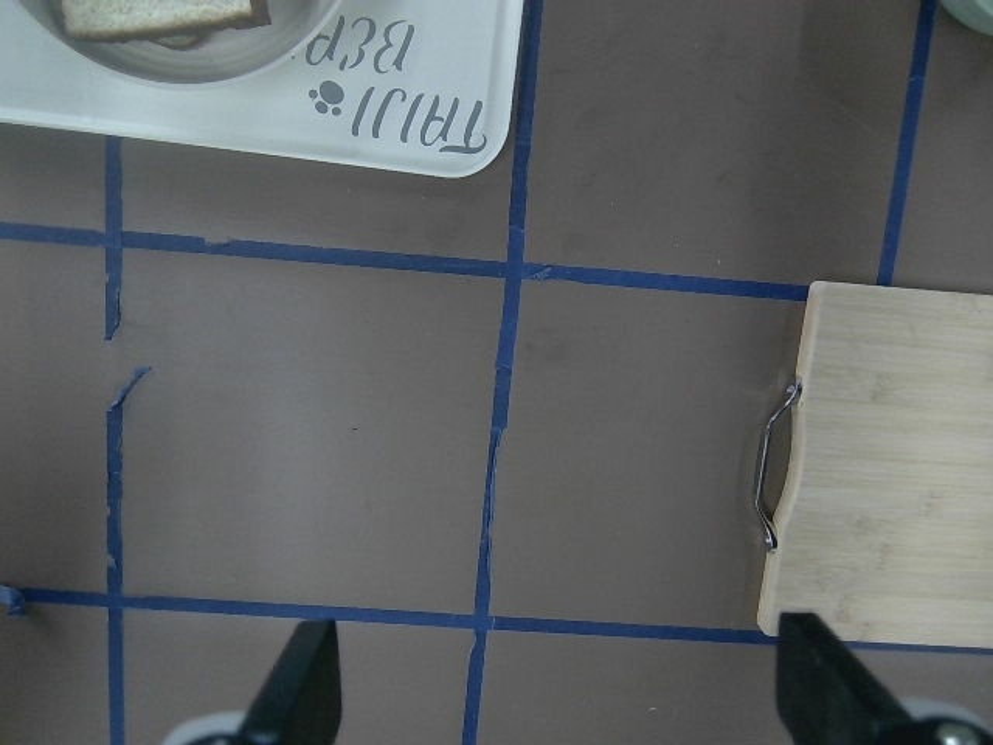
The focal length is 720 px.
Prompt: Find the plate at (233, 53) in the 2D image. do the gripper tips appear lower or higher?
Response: lower

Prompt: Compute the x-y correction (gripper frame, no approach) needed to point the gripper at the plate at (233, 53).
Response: 16.8 cm to the left and 21.4 cm up

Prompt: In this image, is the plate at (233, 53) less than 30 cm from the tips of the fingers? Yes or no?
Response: no

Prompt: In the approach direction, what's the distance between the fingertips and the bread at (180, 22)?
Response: 25.1 cm

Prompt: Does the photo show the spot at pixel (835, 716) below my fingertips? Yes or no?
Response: yes

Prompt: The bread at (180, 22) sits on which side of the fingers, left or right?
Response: left

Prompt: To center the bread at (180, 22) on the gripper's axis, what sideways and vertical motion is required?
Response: 18.4 cm to the left and 21.9 cm up

